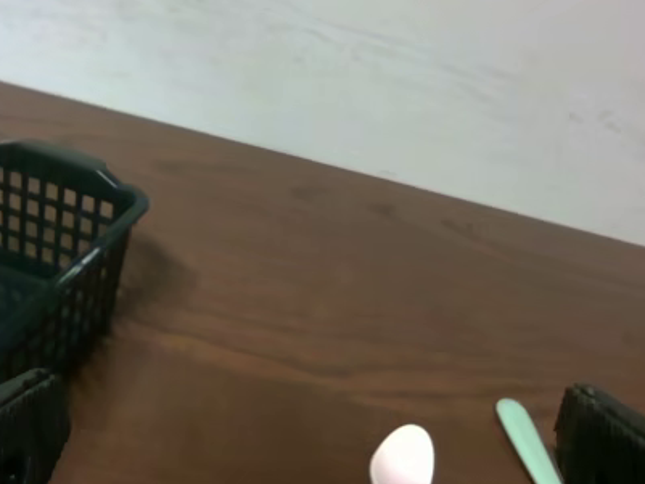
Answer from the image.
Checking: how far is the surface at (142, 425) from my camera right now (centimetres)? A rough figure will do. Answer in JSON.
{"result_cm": 28}
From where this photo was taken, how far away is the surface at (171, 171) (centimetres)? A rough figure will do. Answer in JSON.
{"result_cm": 51}
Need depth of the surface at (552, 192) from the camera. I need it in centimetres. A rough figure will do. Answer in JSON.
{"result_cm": 63}
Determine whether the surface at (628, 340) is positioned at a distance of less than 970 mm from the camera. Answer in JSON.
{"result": true}
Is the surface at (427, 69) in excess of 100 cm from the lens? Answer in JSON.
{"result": false}
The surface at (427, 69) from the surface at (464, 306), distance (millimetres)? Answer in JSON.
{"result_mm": 265}
